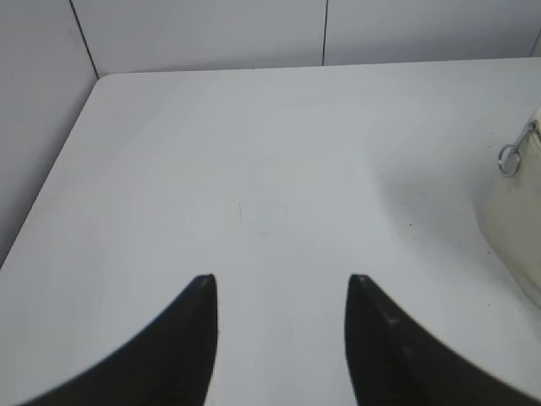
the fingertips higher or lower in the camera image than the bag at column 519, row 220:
Lower.
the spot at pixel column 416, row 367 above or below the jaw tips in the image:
Below.
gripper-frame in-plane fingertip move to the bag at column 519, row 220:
9 inches to the right / 4 inches down.
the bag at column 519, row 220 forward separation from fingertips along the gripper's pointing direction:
10 inches.
